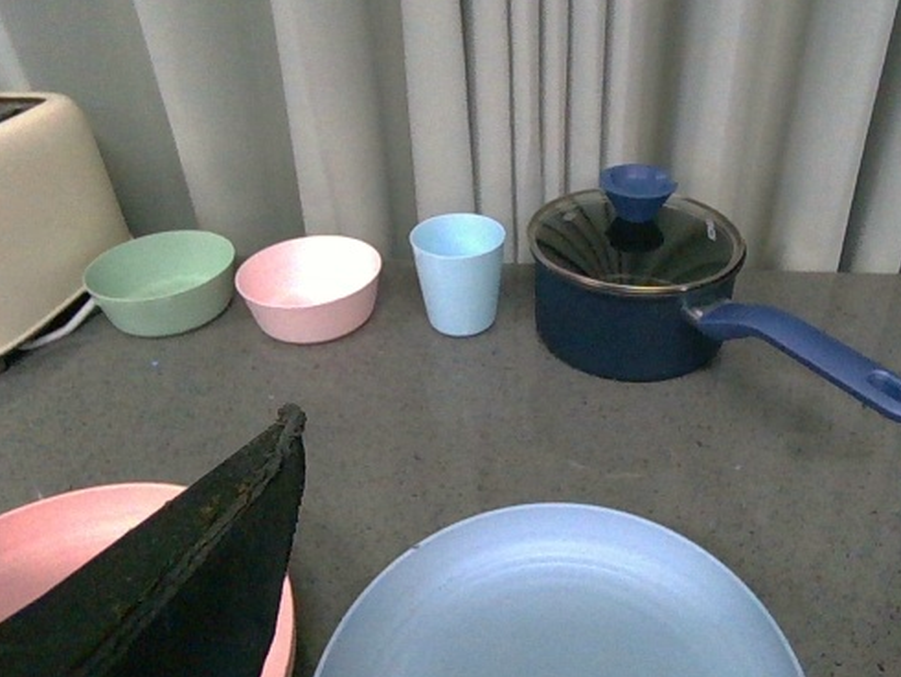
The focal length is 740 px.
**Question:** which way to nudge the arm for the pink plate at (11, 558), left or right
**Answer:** left

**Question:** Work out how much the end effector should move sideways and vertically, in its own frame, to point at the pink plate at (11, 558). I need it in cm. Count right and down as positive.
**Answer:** [-28.7, 24.9]

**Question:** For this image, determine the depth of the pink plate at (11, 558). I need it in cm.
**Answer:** 38.1

